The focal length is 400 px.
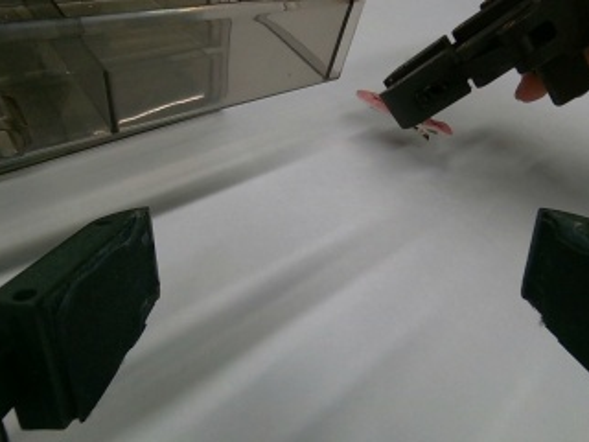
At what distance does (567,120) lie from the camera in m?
0.296

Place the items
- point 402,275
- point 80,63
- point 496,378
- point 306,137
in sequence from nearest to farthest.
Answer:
1. point 80,63
2. point 496,378
3. point 402,275
4. point 306,137

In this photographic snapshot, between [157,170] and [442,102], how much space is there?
0.140 metres

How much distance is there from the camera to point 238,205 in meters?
0.182

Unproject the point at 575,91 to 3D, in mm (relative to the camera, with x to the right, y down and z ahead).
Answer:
(126, -58, 171)

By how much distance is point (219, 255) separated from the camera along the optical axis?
0.163 m

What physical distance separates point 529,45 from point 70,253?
0.539 feet

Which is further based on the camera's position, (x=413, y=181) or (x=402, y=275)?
(x=413, y=181)

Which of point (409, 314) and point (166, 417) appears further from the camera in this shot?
point (409, 314)

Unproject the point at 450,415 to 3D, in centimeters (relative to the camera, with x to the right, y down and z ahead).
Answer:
(5.4, 6.8, 13.6)

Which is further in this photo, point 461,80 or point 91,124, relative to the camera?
point 461,80

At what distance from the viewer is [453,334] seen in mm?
157

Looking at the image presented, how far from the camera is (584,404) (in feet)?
0.482

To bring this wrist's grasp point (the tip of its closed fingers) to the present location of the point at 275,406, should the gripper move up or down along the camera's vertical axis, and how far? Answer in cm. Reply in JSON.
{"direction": "down", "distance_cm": 5.8}

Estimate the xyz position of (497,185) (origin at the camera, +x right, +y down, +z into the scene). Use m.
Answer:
(0.119, -0.021, 0.227)

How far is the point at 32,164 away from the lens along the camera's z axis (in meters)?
0.176

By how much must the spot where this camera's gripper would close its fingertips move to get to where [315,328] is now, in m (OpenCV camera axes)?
(-0.008, 0.038, 0.038)

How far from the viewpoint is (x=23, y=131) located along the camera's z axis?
78mm

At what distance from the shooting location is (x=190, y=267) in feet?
0.514

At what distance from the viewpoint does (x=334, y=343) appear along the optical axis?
0.480ft

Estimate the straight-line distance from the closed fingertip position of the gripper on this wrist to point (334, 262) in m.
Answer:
0.061

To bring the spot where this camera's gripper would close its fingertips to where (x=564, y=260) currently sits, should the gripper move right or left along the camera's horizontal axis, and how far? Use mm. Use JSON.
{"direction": "right", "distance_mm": 39}

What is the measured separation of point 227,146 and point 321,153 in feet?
0.163

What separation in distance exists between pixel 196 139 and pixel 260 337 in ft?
0.363

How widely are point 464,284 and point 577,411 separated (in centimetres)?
6.1

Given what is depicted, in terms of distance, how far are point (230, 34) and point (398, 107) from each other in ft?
0.393

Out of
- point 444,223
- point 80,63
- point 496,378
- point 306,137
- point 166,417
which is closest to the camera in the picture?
point 80,63
